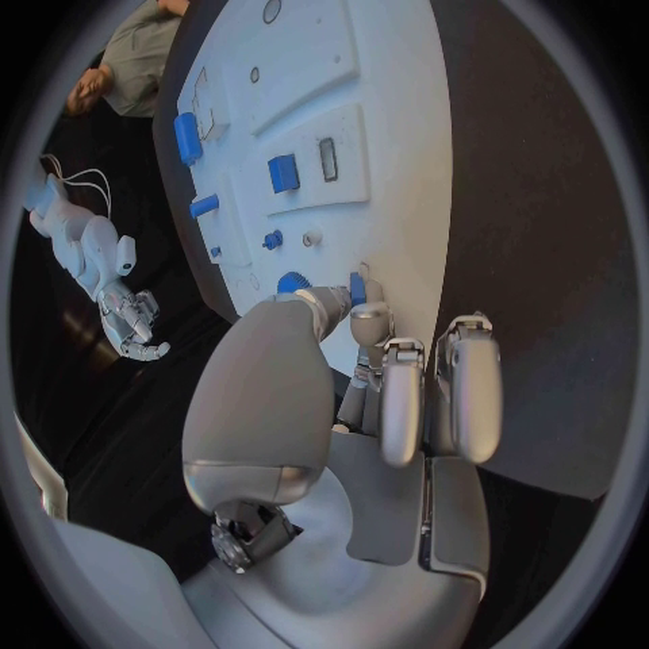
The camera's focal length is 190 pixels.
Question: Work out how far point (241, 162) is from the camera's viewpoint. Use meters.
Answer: 0.159 m

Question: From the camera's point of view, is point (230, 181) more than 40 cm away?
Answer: No

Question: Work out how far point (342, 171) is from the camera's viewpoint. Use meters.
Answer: 0.107 m

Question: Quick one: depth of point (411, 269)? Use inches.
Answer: 4.8 in

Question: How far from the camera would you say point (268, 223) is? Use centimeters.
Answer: 18.5 cm

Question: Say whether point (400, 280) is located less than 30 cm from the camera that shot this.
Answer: Yes

